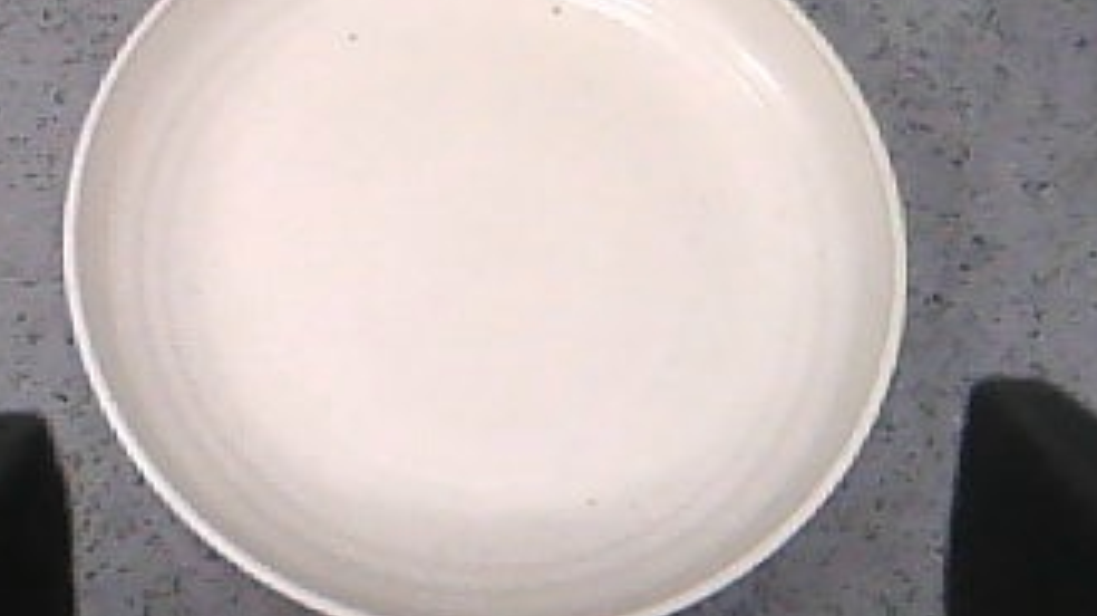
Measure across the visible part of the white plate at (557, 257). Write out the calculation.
Real size ≈ 19.0 cm
Endpoints: (68, 257), (901, 257)
Apparent size = 901 − 68 = 833 px
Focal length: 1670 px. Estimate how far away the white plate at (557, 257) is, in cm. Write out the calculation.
Distance from the camera = focal length × real size ÷ apparent size = 1670 × 19.0 ÷ 833 = 38.1 cm
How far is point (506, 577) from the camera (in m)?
0.359
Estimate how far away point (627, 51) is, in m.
0.430
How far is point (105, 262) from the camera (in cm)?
37.6
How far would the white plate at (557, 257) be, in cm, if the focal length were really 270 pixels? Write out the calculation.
Distance from the camera = focal length × real size ÷ apparent size = 270 × 19.0 ÷ 833 = 6.2 cm
